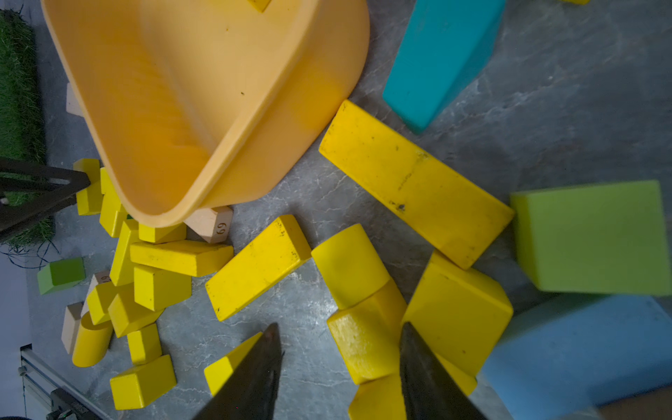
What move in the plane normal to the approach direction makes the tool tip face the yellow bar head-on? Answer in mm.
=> Slide 11 mm right and 11 mm down.
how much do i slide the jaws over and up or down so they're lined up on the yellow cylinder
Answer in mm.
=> 5 mm right and 14 mm up, then it's aligned.
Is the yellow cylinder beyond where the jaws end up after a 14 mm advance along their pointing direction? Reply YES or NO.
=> YES
